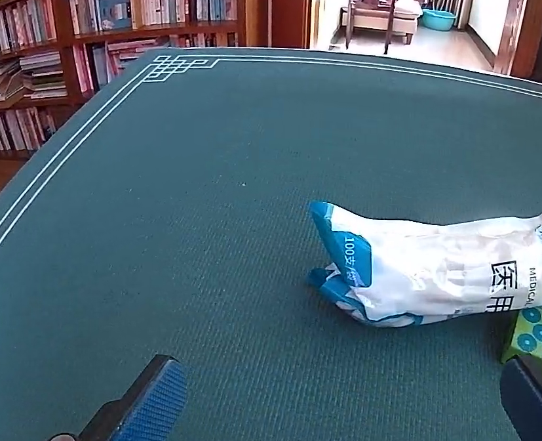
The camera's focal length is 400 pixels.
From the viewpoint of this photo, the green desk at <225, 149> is 293 millimetres away.
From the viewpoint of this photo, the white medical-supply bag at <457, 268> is 146 millimetres away.
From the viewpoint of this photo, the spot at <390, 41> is 2960 millimetres away.
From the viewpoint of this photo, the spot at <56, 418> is 152 millimetres away.
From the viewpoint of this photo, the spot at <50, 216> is 255 millimetres away.
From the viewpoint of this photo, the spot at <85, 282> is 211 millimetres away.
